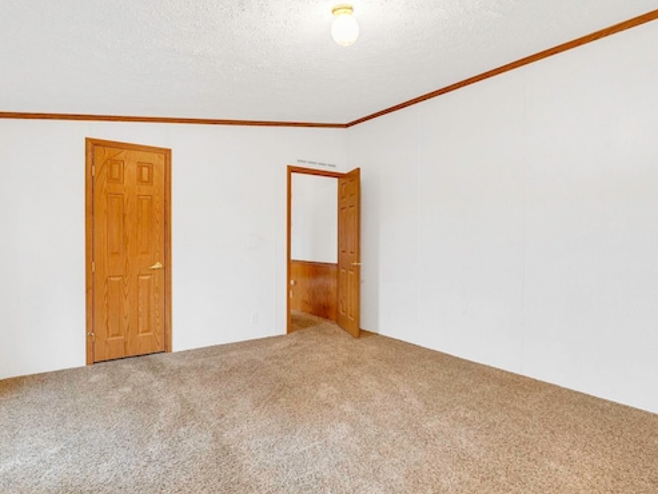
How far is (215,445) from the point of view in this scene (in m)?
2.63

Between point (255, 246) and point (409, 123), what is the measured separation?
2415mm

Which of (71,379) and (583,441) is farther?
(71,379)

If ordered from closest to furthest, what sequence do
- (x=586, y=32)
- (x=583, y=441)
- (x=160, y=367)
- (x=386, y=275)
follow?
1. (x=583, y=441)
2. (x=586, y=32)
3. (x=160, y=367)
4. (x=386, y=275)

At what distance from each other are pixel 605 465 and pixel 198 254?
4.27 m

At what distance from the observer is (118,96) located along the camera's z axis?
398cm

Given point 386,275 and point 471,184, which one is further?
point 386,275

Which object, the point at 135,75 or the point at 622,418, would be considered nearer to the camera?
the point at 622,418

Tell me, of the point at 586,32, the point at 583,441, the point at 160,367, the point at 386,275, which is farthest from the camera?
the point at 386,275

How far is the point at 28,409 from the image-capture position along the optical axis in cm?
333

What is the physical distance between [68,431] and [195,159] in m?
3.00

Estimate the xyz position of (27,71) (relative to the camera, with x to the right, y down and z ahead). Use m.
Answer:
(-2.32, -1.37, 3.34)

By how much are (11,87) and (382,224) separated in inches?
151

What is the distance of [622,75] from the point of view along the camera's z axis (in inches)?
112

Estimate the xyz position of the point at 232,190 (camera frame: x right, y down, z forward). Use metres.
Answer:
(-1.15, -0.70, 5.08)

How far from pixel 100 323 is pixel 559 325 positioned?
4466 mm

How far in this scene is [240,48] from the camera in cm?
310

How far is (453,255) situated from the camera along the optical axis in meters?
4.22

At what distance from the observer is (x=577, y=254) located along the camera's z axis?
3163 mm

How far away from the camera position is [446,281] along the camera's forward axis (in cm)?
430

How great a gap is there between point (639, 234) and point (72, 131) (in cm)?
521

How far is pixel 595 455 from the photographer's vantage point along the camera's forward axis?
7.50 feet

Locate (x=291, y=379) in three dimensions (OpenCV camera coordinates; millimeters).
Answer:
(-326, 1206, 3767)
